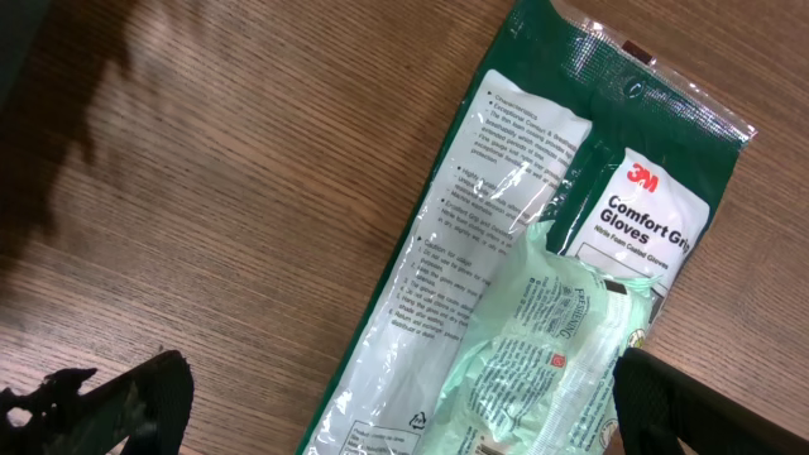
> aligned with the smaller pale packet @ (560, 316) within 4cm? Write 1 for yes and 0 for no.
0
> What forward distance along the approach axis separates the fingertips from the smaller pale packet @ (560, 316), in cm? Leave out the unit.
5
